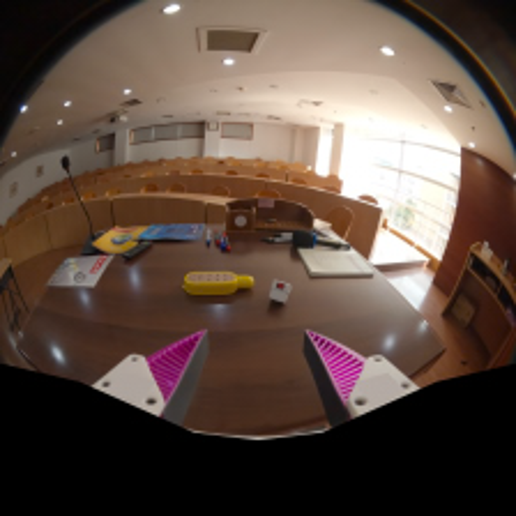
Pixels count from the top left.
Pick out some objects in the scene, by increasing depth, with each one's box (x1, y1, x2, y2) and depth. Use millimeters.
1. small white box: [270, 279, 293, 304]; 483 mm
2. yellow bottle: [182, 272, 253, 295]; 486 mm
3. black microphone: [60, 157, 104, 256]; 610 mm
4. white notebook: [297, 249, 373, 276]; 691 mm
5. yellow book: [92, 226, 147, 253]; 713 mm
6. blue booklet: [138, 223, 205, 240]; 832 mm
7. wooden desk organizer: [226, 198, 316, 233]; 856 mm
8. wooden chair: [322, 205, 355, 240]; 2217 mm
9. wooden chair: [212, 184, 230, 196]; 2987 mm
10. wooden chair: [166, 182, 187, 193]; 3138 mm

